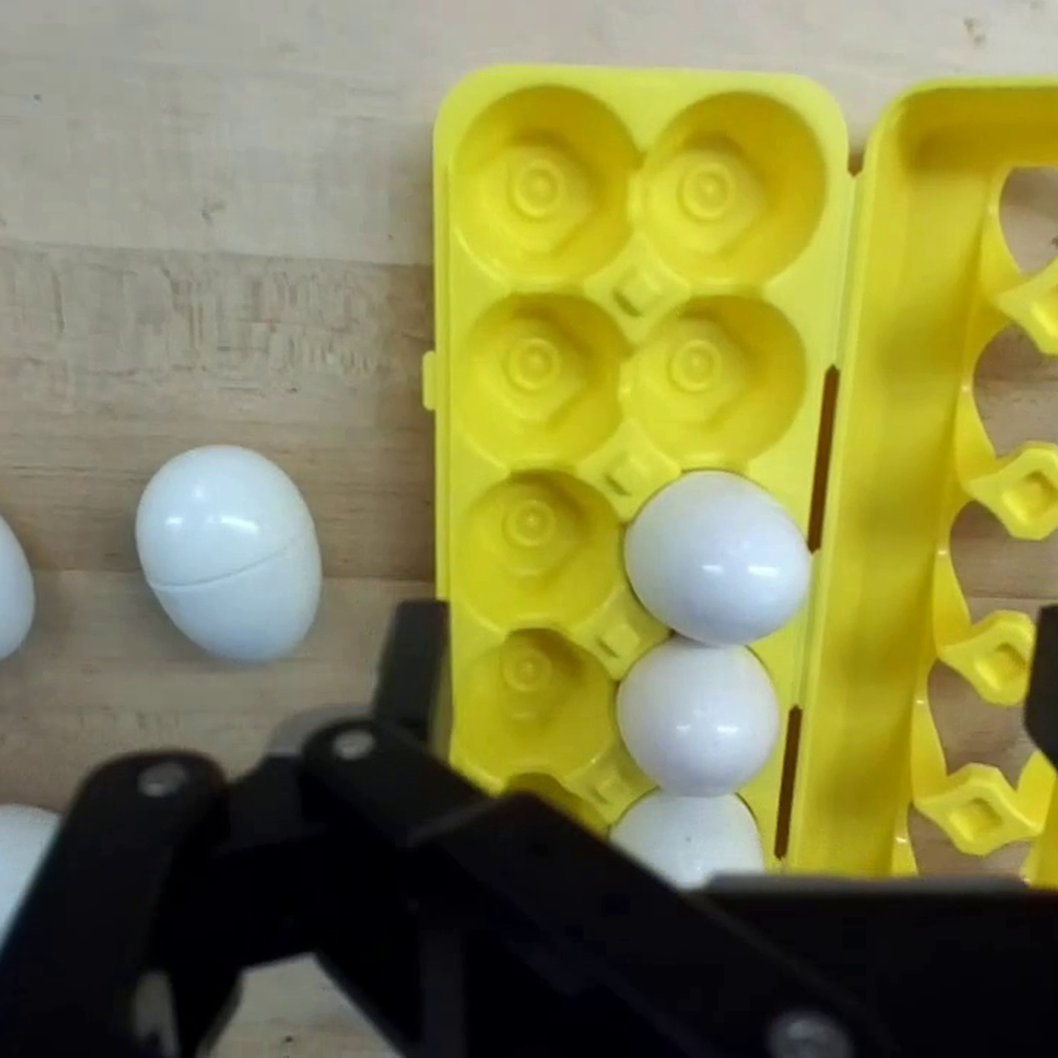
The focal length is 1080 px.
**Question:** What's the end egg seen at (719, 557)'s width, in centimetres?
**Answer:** 4.8 cm

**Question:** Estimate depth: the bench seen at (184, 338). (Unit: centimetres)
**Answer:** 29.7 cm

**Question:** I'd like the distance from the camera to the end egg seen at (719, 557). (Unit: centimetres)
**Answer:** 27.5 cm

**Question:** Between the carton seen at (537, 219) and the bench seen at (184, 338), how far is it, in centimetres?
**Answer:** 10.2 cm

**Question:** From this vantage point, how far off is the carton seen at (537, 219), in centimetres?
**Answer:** 29.1 cm

